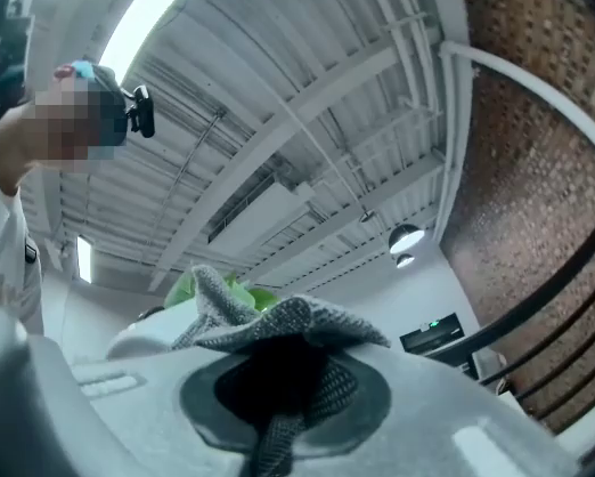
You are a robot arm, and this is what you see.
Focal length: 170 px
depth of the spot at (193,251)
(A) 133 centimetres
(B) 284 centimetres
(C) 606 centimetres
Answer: (B)
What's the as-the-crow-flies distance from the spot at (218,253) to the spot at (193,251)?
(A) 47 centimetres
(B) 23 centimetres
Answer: (A)
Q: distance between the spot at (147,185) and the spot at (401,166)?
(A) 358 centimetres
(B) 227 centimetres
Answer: (A)
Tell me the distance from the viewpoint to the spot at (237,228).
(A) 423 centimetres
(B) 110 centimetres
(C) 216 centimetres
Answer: (C)
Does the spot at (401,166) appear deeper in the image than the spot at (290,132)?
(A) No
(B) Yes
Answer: (B)
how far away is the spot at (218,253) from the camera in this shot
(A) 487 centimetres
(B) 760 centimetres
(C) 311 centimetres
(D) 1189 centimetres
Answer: (C)
